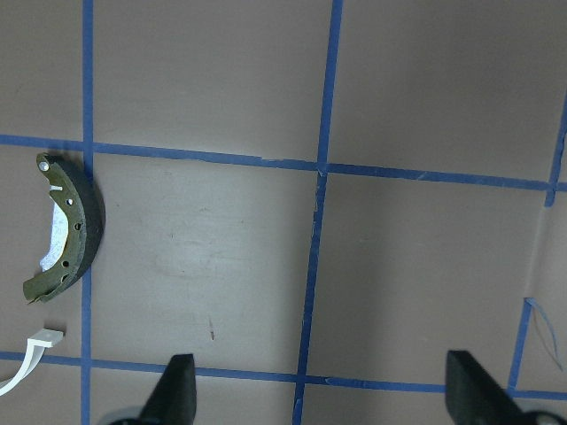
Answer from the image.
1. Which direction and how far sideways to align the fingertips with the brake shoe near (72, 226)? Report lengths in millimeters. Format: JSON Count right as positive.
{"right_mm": -229}
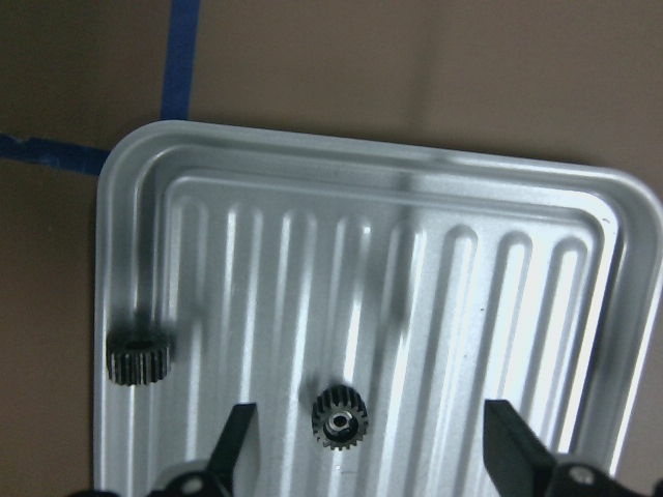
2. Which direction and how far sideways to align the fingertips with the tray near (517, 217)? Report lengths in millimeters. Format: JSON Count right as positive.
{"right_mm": 57}
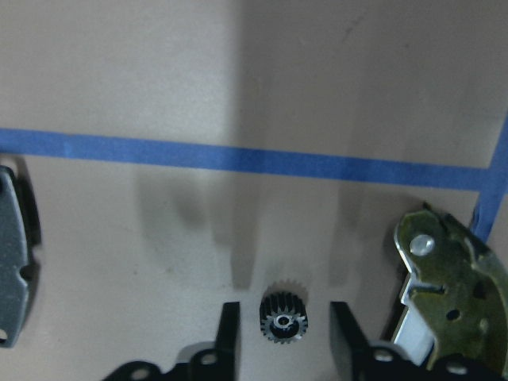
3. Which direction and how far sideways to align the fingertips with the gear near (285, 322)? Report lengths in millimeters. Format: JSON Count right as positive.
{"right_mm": 1}
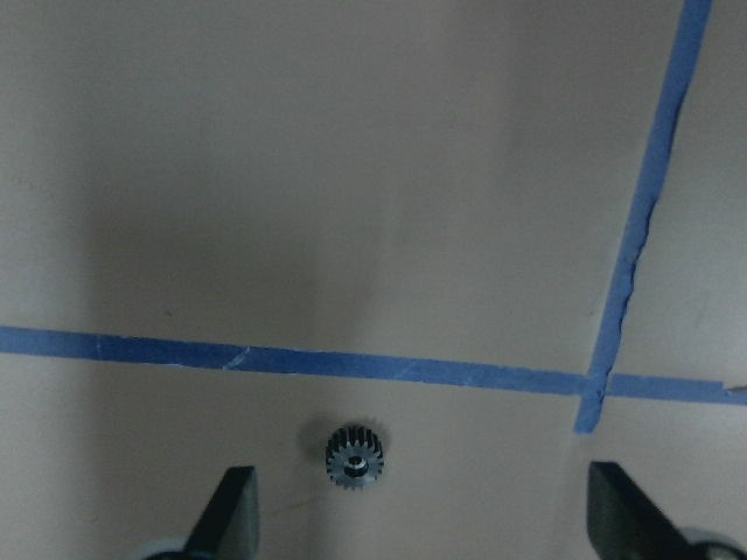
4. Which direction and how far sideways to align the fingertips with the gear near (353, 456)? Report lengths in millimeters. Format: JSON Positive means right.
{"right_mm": -22}
